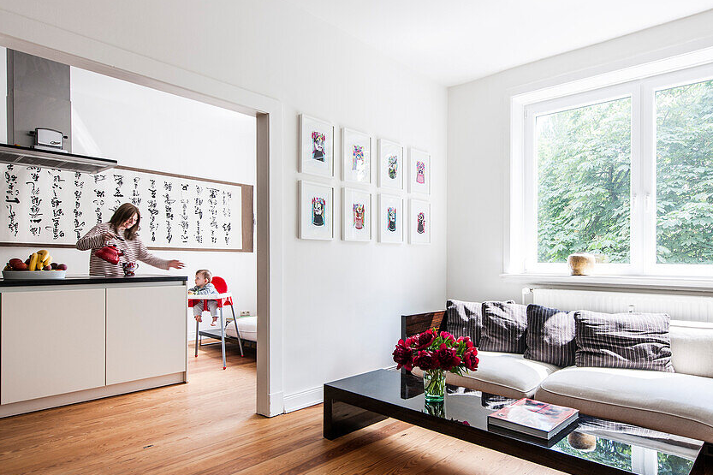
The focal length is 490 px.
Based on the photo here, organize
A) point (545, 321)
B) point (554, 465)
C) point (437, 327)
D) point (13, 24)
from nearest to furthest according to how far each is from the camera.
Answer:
point (554, 465) < point (13, 24) < point (545, 321) < point (437, 327)

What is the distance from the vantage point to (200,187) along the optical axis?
20.0 feet

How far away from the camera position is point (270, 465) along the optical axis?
2431 millimetres

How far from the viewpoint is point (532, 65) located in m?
4.10

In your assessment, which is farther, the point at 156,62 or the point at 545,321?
the point at 545,321

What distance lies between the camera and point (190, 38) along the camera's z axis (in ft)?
9.36

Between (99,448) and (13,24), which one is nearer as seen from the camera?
(13,24)

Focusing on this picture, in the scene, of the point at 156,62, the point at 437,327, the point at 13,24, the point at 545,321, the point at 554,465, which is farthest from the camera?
the point at 437,327

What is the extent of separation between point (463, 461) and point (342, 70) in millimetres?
2818

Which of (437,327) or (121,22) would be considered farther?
(437,327)

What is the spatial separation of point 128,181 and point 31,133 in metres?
1.38

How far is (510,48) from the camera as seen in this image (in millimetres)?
3845

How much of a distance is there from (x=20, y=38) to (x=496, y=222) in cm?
349

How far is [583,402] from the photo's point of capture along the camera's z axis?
8.24ft

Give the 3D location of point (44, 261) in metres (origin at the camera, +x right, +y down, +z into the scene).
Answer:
(-2.26, 0.18, 3.71)

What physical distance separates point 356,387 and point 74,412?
6.82 ft

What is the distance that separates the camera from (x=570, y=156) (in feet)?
13.1

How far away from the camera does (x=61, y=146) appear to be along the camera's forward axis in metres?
4.25

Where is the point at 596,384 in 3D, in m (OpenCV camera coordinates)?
(1.30, 0.80, 2.53)

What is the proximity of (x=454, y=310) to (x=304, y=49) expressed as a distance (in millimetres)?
2203

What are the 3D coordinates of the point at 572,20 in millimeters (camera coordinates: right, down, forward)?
(1535, -1534, 3384)

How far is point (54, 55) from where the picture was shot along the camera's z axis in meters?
2.40

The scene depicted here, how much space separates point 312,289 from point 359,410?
969 millimetres
